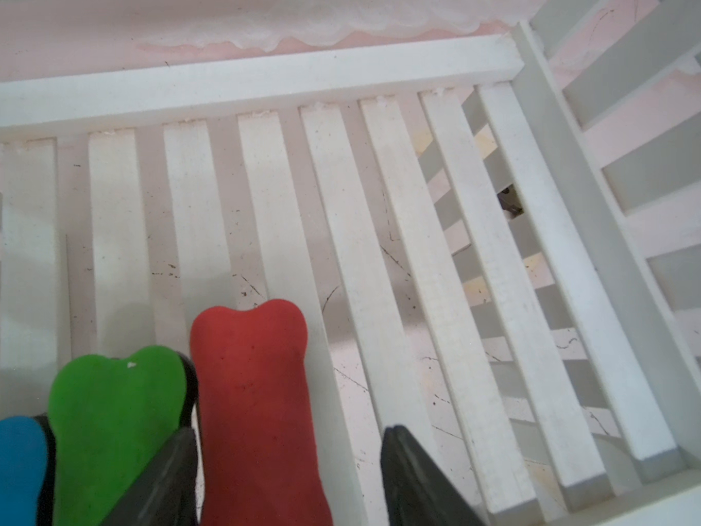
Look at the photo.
Camera distance of the red eraser at pixel (x=256, y=420)? Use a full sentence.

From the lens, the red eraser at pixel (x=256, y=420) is about 10.0 cm away.

What is the distance between the camera and the point at (x=347, y=289)? Tell me briefly.

The point at (x=347, y=289) is at a depth of 13.9 cm.

Q: distance between the green eraser at pixel (x=112, y=420) and the red eraser at pixel (x=256, y=420)? Use a full sentence.

The distance of the green eraser at pixel (x=112, y=420) from the red eraser at pixel (x=256, y=420) is about 4.0 cm.

Not the pixel distance, the real one: how far is the point at (x=664, y=197) from the point at (x=186, y=452)? Use a full sentence.

The distance from the point at (x=664, y=197) to the point at (x=186, y=452) is 18.5 cm.

What's the depth to the green eraser at pixel (x=112, y=420)? Use a full sentence.

Relative to the camera, the green eraser at pixel (x=112, y=420) sits at a depth of 8.9 cm.

Please give distance of the point at (x=334, y=208) from the point at (x=559, y=38). Use a full sentence.

The estimated distance from the point at (x=559, y=38) to the point at (x=334, y=208) is 12.9 cm.

